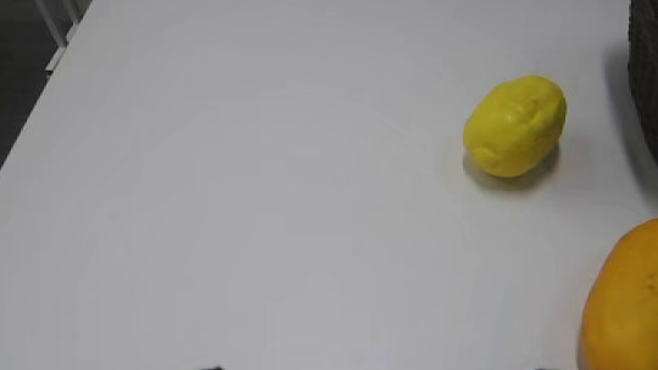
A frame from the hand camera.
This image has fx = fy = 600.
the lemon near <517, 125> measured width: 8 centimetres
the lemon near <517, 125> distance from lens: 41 centimetres
